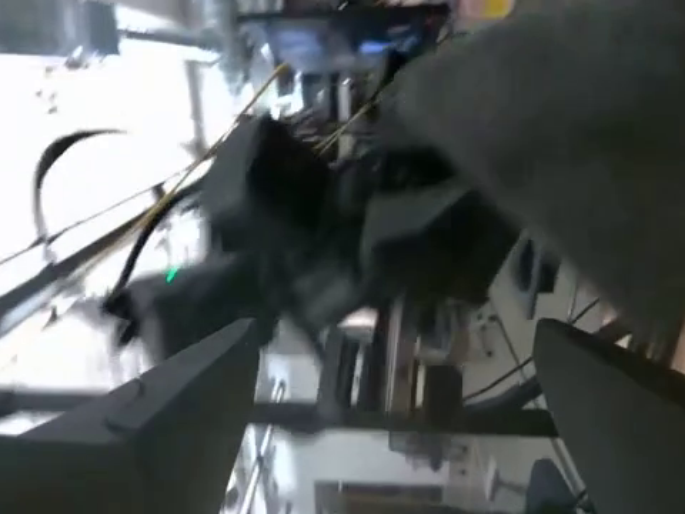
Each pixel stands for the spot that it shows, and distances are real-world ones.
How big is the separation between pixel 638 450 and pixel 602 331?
0.652 m

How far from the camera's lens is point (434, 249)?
173 millimetres

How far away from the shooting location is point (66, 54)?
7.982 feet

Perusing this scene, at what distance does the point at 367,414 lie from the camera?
16.4cm

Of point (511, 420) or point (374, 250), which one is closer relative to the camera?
point (374, 250)

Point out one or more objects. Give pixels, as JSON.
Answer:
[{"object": "hat", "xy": [617, 129]}]

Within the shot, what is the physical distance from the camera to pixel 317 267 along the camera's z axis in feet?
0.676

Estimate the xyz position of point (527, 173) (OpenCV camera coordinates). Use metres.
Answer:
(0.056, -0.025, 0.138)

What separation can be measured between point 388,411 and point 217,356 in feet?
0.327

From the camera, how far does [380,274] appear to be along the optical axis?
0.173 meters

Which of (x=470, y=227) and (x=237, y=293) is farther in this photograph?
(x=237, y=293)

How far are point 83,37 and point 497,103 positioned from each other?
10.196ft

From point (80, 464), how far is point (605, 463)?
82mm

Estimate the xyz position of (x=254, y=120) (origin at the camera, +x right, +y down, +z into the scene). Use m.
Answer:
(-0.037, -0.058, 0.199)

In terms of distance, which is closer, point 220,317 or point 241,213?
point 241,213

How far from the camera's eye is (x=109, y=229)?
2.071 m

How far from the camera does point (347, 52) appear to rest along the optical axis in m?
1.020

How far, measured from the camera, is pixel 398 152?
187 mm
